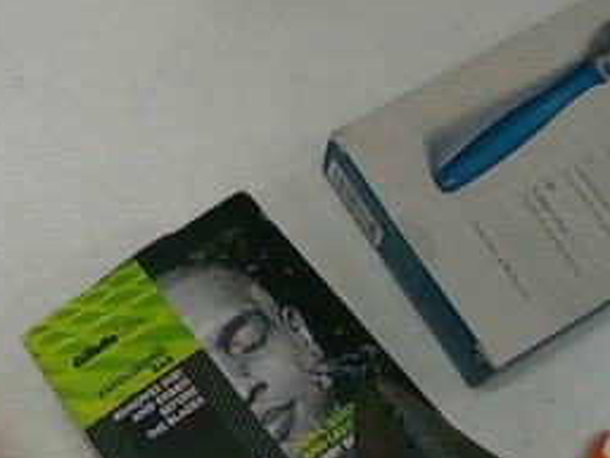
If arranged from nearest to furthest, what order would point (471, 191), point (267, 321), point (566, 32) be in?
point (267, 321) < point (471, 191) < point (566, 32)

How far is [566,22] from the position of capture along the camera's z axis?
40.5cm

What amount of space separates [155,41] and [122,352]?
171 millimetres

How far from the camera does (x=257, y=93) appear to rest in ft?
1.375

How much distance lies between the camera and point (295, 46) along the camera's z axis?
0.430 meters

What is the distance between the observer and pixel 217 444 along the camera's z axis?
0.295 metres

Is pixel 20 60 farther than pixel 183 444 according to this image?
Yes

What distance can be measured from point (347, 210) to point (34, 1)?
0.175 metres

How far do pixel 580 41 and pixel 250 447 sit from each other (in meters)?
0.222

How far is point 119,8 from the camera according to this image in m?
0.429

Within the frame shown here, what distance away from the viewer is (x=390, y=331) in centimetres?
38.3

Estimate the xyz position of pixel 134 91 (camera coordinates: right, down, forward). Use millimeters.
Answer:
(-76, -61, 414)

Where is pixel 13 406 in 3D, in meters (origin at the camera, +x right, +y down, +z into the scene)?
(-0.115, 0.070, 0.354)

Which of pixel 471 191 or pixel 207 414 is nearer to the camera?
pixel 207 414

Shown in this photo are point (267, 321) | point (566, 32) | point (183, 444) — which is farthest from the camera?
point (566, 32)

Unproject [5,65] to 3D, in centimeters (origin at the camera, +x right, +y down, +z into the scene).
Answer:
(-13.5, -7.4, 41.2)

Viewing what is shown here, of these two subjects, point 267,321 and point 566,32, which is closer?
point 267,321

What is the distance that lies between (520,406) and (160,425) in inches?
6.03

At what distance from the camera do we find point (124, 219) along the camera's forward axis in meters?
0.389

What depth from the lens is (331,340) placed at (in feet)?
1.026

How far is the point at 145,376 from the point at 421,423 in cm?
19.6

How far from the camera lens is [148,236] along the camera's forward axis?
1.272ft

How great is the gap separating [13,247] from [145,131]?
0.253ft
